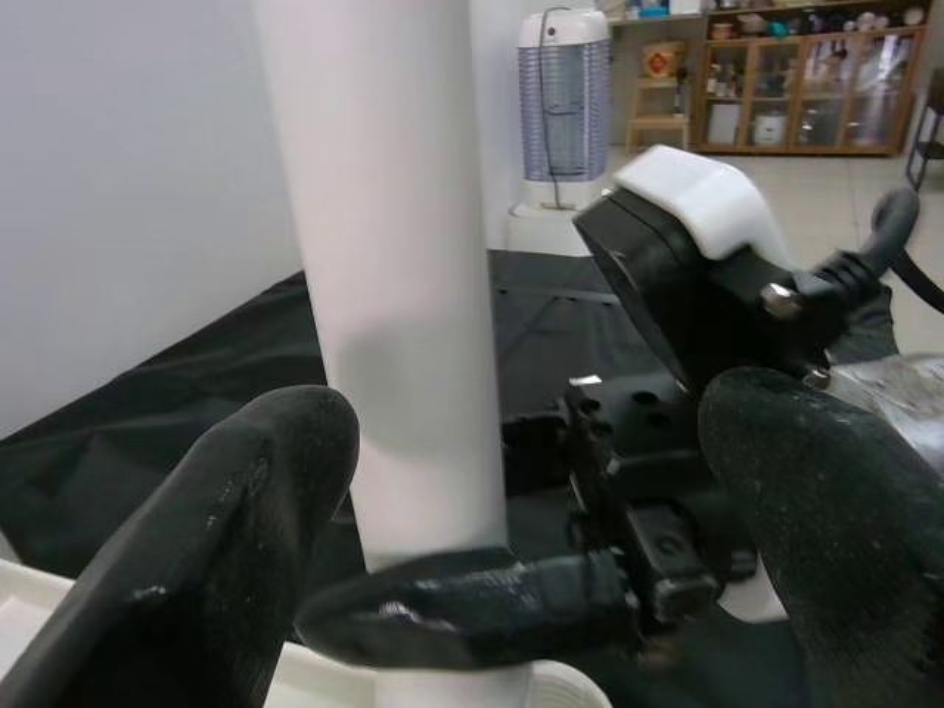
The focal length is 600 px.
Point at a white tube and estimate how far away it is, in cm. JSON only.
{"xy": [369, 74], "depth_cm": 9.6}
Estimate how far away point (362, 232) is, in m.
0.11
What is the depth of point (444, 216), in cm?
11.0
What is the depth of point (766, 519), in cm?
8.3
